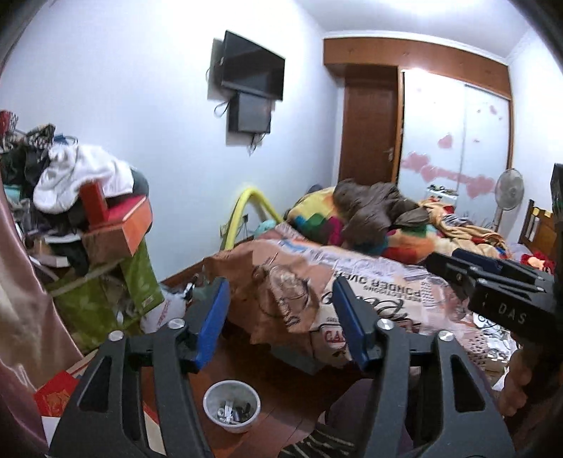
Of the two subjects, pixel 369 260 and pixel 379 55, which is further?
pixel 379 55

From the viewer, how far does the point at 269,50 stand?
1.302 m

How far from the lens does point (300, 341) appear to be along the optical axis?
1.994ft

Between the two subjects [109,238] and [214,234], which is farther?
[214,234]

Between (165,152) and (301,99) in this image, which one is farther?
(301,99)

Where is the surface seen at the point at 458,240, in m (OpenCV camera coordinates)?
(0.920, 0.063, 0.851)

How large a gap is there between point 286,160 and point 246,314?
5.547 feet

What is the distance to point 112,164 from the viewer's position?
522 millimetres

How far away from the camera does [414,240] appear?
878 millimetres

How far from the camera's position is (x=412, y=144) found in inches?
80.47

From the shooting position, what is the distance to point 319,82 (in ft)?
7.402

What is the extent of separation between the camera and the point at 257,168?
1768 mm

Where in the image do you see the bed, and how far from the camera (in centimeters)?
(373, 282), 69.5 centimeters

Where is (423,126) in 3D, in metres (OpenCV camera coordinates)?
(1.629, -1.159, 1.895)

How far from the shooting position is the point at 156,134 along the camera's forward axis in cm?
95.0

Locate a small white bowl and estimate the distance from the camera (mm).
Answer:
(231, 404), 618 mm

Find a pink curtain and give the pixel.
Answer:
[29, 310]

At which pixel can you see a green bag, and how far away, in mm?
[139,282], 620 mm

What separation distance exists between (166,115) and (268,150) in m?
1.015

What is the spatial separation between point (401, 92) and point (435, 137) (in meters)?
0.641

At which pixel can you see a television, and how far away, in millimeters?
[252, 70], 1254 millimeters

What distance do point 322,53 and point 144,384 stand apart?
352.1 cm

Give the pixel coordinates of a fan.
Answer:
(507, 189)
